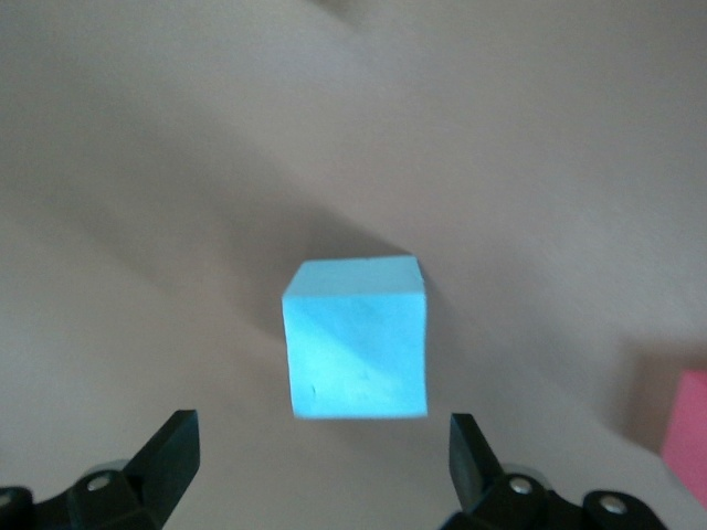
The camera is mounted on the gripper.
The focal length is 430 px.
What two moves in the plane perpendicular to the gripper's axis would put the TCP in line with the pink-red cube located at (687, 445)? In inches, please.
The alignment correction needed for the pink-red cube located at (687, 445) in the tool frame is 7.7 in to the right and 1.9 in down.
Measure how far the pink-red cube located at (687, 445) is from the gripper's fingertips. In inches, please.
From the fingertips, the distance to the pink-red cube located at (687, 445) comes to 8.3 in.
